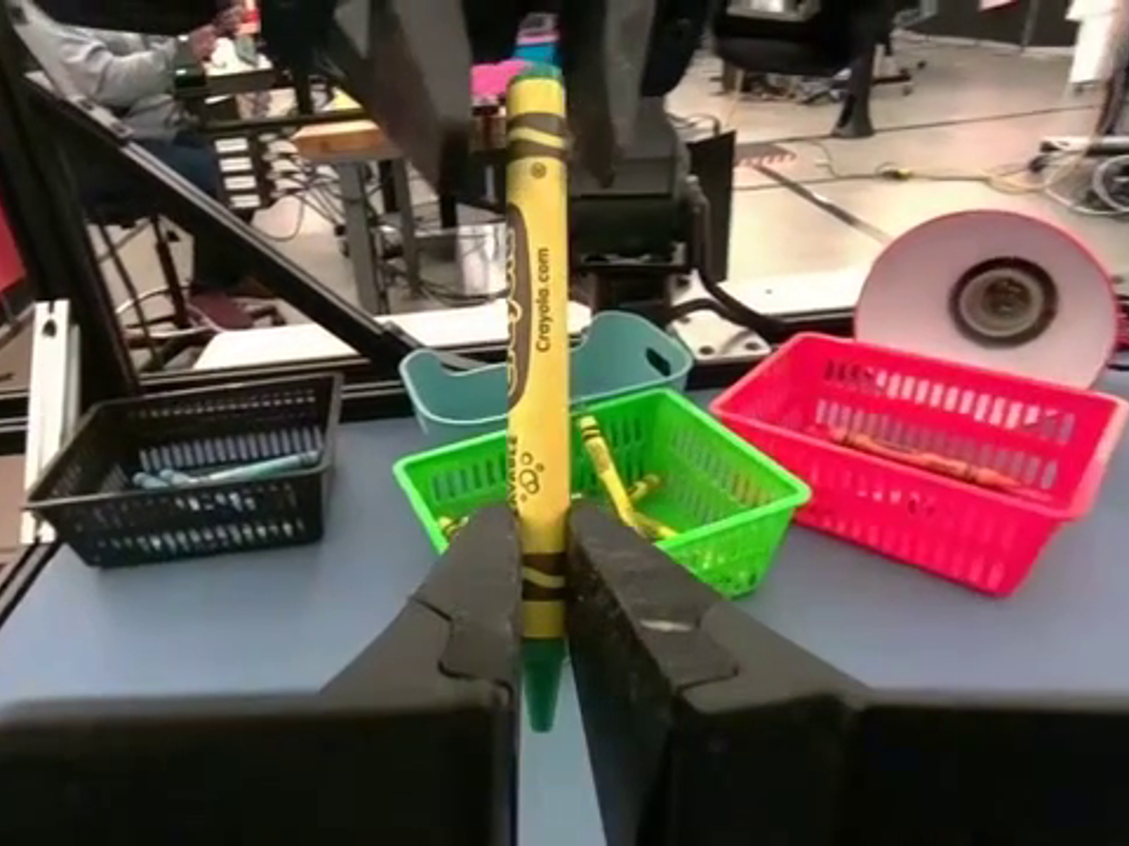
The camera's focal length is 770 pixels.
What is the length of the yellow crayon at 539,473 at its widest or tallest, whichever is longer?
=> 7.9 cm
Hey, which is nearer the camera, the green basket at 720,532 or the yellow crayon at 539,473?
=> The yellow crayon
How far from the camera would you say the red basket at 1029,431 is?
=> 37.5 cm
